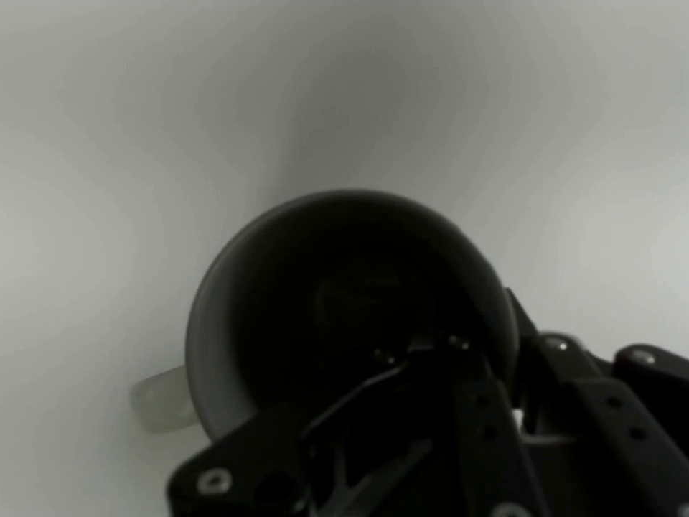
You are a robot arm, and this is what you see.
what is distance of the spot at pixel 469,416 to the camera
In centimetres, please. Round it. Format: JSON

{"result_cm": 9}

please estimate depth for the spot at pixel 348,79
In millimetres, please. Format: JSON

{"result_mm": 261}

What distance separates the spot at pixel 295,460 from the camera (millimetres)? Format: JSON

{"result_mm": 91}

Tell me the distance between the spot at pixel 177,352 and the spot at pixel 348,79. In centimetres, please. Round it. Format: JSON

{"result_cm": 16}

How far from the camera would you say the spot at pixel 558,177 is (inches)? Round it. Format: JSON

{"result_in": 10}

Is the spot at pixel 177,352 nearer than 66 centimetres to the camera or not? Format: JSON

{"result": true}

